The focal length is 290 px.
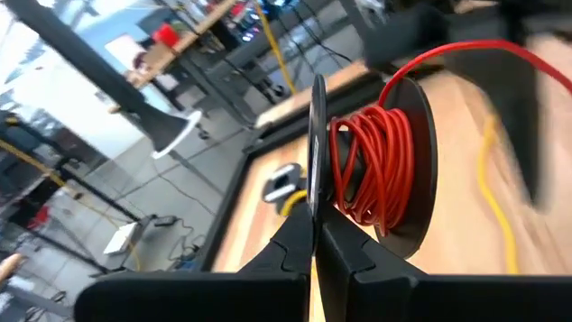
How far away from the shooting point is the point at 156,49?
2.303 metres

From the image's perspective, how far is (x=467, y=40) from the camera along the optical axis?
0.138 m

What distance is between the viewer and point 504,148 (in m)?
0.260

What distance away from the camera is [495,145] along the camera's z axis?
0.267 m

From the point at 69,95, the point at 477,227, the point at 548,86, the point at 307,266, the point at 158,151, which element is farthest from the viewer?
the point at 69,95

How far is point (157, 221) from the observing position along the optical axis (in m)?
2.592

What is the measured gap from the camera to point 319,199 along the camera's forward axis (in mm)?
97

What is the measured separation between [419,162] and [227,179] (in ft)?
7.849

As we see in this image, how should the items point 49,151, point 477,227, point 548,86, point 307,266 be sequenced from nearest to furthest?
1. point 307,266
2. point 477,227
3. point 548,86
4. point 49,151

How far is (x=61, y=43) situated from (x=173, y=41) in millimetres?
951

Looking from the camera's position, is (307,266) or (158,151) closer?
(307,266)

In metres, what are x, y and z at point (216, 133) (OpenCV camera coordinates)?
(-0.843, -0.325, 3.535)

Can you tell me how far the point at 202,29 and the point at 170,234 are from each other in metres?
1.619

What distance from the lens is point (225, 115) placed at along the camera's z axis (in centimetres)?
385.5

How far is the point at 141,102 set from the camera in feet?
5.287

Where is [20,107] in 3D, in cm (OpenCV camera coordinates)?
(-400.7, -80.2, 438.8)

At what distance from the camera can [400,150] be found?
0.112 meters

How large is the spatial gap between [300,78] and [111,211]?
227.3 cm

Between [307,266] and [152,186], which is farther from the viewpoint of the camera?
[152,186]

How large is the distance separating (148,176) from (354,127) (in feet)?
13.817

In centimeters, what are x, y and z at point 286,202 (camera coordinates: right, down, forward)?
(0.1, 5.2, 36.3)

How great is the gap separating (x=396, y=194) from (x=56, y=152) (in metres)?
2.670

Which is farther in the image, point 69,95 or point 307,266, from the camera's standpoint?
point 69,95
